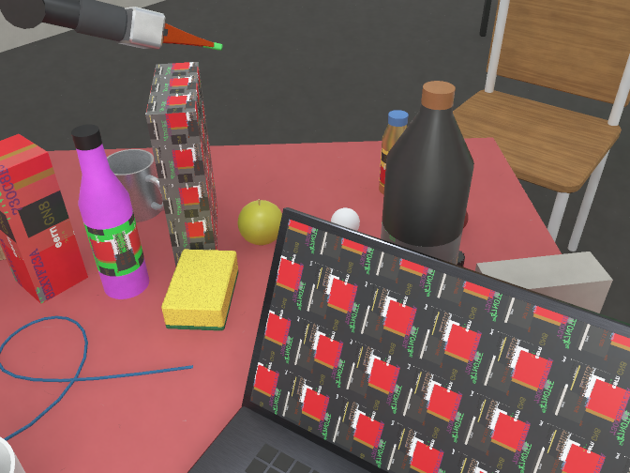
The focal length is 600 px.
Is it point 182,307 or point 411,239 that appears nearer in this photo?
point 411,239

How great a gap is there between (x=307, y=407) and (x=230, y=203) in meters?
0.45

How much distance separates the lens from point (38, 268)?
0.75 meters

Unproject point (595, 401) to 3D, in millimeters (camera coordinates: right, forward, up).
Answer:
(221, 470, -130)

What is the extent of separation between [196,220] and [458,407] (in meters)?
0.42

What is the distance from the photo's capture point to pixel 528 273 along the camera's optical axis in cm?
69.7

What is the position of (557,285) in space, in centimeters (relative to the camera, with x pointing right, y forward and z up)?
(27.6, 68.0, -5.6)

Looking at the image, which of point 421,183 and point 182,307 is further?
point 182,307

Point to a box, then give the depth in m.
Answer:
(28, 215), 0.713 m

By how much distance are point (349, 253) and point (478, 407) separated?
17.6 cm

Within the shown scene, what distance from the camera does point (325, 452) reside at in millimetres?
591

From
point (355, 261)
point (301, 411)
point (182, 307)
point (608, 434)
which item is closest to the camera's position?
point (608, 434)

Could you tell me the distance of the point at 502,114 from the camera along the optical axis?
1.76m

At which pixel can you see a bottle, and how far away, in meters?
(109, 219), 0.708 meters

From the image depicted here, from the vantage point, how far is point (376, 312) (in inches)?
21.60

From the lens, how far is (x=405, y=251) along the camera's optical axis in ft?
1.73

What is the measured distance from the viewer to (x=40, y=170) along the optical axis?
70.1 centimetres

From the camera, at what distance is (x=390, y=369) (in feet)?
1.80

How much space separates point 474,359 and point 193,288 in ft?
1.23
